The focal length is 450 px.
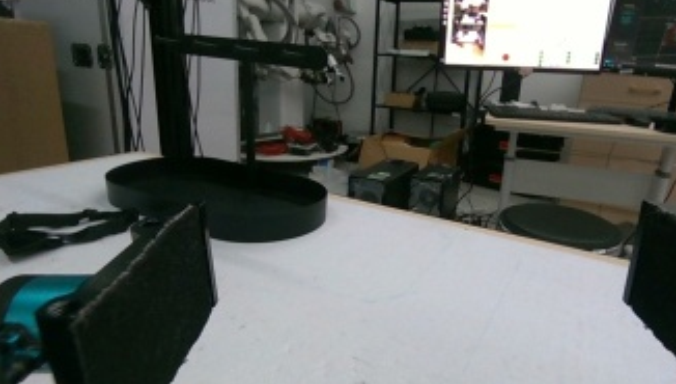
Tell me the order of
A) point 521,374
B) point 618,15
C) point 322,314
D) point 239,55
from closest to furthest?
point 521,374
point 322,314
point 239,55
point 618,15

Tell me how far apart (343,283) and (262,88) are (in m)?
3.076

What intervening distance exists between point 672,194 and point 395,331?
2.484 m

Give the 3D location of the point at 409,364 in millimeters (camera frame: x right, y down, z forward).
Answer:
(46, 109, 281)

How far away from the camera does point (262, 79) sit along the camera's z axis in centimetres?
324.1

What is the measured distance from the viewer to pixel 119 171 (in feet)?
1.966

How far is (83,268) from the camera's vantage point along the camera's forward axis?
397 millimetres

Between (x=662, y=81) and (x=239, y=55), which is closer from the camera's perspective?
(x=239, y=55)

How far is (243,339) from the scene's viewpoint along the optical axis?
12.03 inches

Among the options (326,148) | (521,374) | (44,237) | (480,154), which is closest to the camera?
(521,374)

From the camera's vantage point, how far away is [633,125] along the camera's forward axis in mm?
1424

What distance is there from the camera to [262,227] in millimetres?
455

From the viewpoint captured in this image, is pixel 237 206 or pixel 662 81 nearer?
pixel 237 206

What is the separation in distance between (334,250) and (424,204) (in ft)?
4.920

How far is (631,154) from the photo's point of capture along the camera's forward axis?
2.181m

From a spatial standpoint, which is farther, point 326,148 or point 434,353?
point 326,148

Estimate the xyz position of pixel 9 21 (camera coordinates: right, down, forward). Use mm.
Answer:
(-1128, -586, 1646)

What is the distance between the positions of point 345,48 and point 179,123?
7.970ft

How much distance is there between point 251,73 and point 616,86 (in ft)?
7.308

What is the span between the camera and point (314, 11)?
10.522 feet

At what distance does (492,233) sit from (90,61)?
2.057 metres

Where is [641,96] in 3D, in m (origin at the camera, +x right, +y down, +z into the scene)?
(1.496, -0.472, 2.114)

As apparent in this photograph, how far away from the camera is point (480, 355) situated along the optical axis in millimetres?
288
